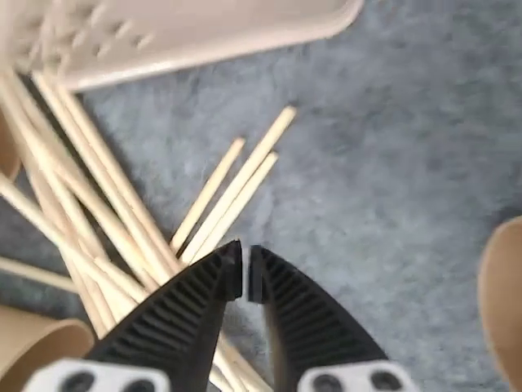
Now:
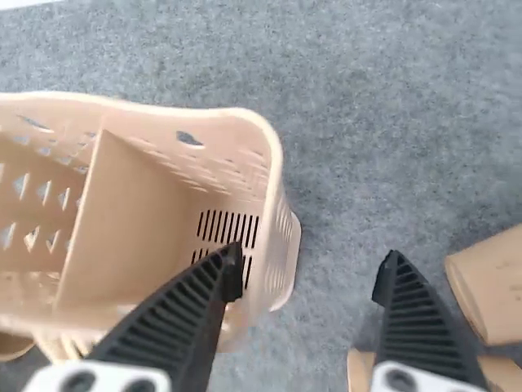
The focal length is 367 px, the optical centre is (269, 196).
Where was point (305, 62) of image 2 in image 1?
out of view
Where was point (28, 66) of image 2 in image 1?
out of view
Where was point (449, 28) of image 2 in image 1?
out of view
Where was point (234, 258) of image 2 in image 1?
on the gripper
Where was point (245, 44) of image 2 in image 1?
out of view
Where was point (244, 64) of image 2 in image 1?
out of view
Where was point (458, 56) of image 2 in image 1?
out of view
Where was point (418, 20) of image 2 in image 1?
out of view
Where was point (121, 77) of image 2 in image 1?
out of view
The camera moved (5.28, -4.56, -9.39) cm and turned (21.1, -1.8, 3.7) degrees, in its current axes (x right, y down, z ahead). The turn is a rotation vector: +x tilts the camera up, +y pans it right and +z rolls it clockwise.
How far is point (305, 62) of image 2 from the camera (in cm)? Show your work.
Match in image 1: out of view, so can't triangulate
Estimated depth ≈ 28.7 cm
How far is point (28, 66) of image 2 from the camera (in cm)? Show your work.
Match in image 1: out of view, so can't triangulate
Estimated depth ≈ 32.9 cm
